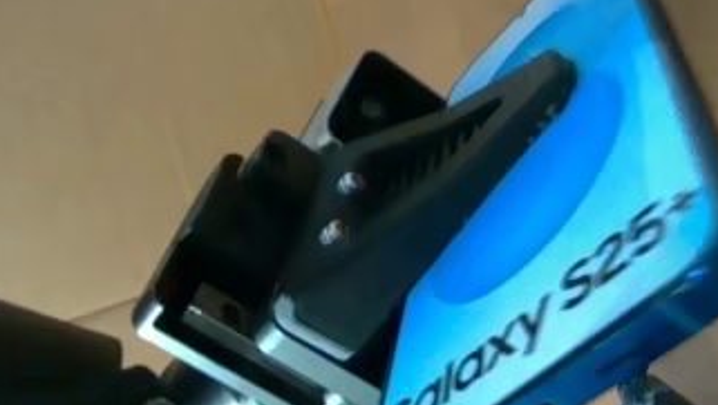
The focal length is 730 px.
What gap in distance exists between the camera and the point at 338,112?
233mm

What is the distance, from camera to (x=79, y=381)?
0.700 ft

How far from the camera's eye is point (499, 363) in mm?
114

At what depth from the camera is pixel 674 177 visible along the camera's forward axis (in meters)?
0.099

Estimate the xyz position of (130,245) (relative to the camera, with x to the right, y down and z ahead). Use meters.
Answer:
(-0.251, 0.046, 0.807)

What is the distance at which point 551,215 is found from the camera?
0.406 ft

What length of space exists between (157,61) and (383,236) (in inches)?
27.90

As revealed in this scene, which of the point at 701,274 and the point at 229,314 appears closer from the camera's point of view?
the point at 701,274

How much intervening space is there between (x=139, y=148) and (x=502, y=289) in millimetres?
730

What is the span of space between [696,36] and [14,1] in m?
0.698

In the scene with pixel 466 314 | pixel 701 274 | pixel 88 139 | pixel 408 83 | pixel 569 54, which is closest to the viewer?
pixel 701 274

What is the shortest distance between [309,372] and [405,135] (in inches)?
2.31

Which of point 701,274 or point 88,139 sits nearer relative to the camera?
point 701,274

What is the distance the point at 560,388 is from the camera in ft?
0.338

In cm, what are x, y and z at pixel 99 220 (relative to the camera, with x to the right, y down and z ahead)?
(-28.2, 1.9, 79.6)

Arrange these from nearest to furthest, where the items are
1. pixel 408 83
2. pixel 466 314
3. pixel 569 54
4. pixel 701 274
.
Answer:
1. pixel 701 274
2. pixel 466 314
3. pixel 569 54
4. pixel 408 83

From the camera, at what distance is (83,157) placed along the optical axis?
786 millimetres

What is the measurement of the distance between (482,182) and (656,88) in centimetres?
4.2

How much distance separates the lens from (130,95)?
796mm

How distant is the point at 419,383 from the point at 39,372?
0.415 feet

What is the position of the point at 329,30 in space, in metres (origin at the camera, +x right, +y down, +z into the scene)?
(-0.034, -0.205, 0.856)

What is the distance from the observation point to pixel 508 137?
14.4 centimetres

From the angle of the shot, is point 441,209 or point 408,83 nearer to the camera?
point 441,209
